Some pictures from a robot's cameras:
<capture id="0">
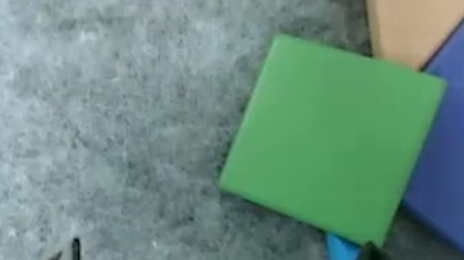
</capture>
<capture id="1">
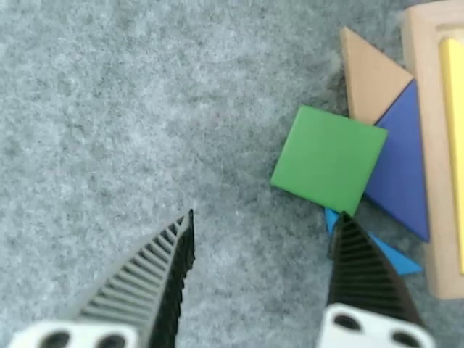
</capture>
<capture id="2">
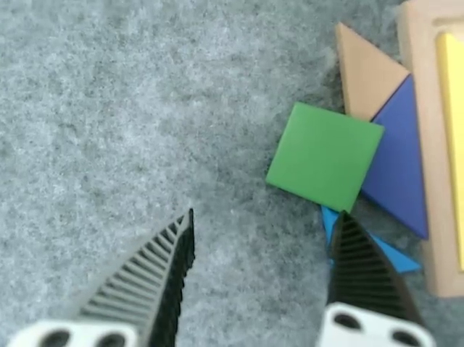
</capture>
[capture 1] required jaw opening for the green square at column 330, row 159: 1.4 in
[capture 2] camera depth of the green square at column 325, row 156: 4.9 in
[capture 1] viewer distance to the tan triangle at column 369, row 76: 5.2 in
